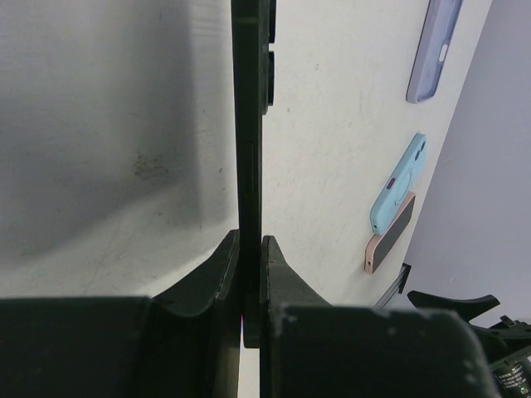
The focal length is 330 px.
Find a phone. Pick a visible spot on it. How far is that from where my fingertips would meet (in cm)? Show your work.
Where the fingertips would meet: pixel (252, 240), depth ~ 14.9 cm
Phone: pixel (408, 169), depth ~ 45.6 cm
Ahead = object depth - fingertip depth = 45.6 - 14.9 = 30.7 cm
Right of the fingertips ~ 20.8 cm
Down from the fingertips ~ -6.4 cm
Distance = sqrt(ahead**2 + right**2 + down**2) = sqrt(30.7**2 + 20.8**2 + (-6.4)**2) = 37.6 cm
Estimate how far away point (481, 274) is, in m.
0.72
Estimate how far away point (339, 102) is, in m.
0.27
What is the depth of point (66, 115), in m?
0.12
